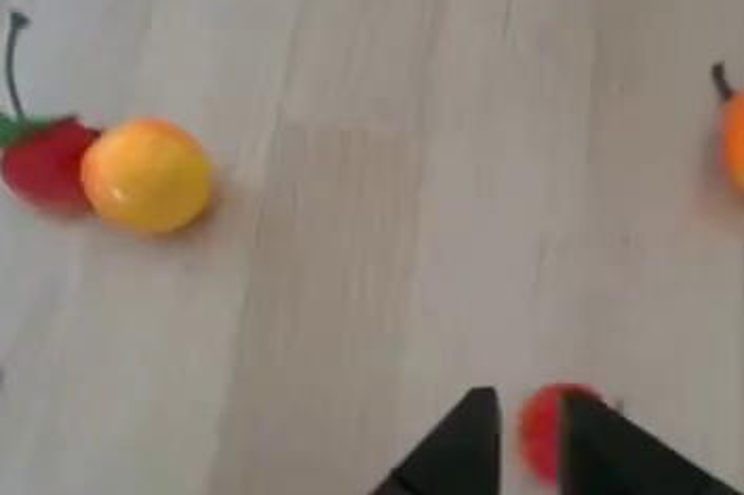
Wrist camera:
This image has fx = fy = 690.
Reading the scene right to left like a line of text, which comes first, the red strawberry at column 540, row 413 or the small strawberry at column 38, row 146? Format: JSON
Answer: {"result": "the red strawberry"}
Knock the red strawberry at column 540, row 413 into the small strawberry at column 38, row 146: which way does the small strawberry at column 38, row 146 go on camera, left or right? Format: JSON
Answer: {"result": "left"}
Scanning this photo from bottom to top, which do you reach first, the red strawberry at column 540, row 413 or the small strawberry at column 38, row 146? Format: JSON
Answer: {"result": "the red strawberry"}
